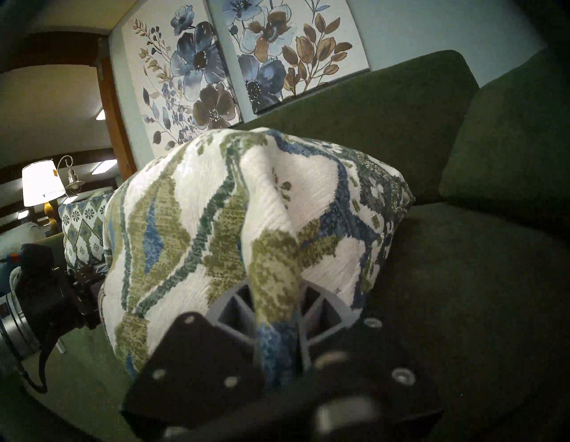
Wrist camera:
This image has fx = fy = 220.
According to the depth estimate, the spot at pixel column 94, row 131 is 127.4 inches from the camera.
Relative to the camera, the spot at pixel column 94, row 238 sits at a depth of 39.0 inches.
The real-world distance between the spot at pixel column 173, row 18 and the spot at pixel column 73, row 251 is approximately 59.8 inches.
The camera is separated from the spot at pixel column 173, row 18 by 43.7 inches.
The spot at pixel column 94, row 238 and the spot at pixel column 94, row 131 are 142.4 inches apart.
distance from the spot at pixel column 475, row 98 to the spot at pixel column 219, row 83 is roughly 47.7 inches
